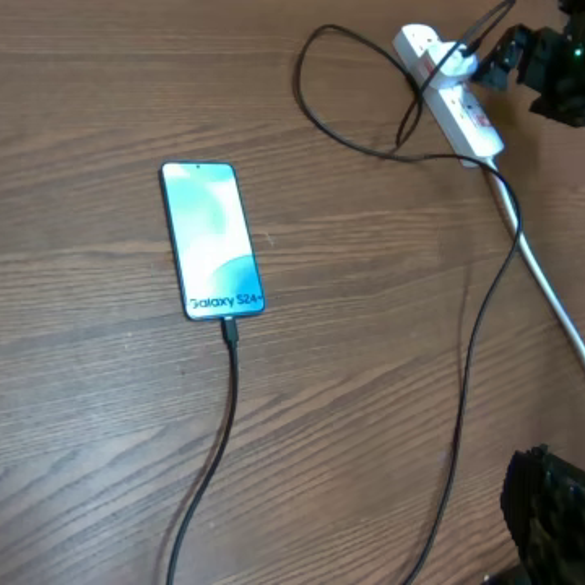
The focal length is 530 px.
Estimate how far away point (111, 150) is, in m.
0.498
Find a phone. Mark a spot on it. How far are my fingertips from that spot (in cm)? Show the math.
Where the fingertips would meet: pixel (224, 480), depth ≈ 9.5 cm
Phone: pixel (220, 281), depth ≈ 47.6 cm
Ahead = object depth − fingertip depth = 47.6 − 9.5 = 38.1 cm
Right of the fingertips ≈ -0.8 cm
Down from the fingertips ≈ -4.4 cm
Distance = √(ahead² + right² + down²) = √(38.1² + (-0.8)² + (-4.4)²) = 38.4 cm
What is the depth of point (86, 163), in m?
0.484
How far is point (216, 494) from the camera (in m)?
0.414
